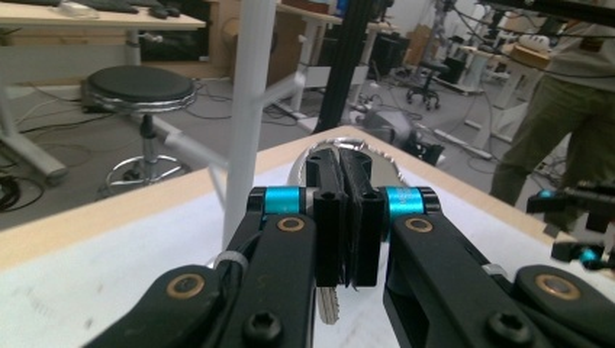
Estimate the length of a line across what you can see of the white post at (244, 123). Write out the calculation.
Real size: about 1.9 cm
Edges: (233, 122), (260, 125)
Size in pixels = sqrt((260 - 233)^2 + (125 - 122)^2) = 27 px
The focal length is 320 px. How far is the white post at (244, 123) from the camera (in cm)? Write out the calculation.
Depth = focal length * real size / size in pixels = 320 * 1.9 / 27 = 22.5 cm
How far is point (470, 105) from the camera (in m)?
3.727
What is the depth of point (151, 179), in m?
1.224
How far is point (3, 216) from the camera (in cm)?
107.6
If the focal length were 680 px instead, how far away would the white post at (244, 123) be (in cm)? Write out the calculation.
Depth = focal length * real size / size in pixels = 680 * 1.9 / 27 = 47.9 cm
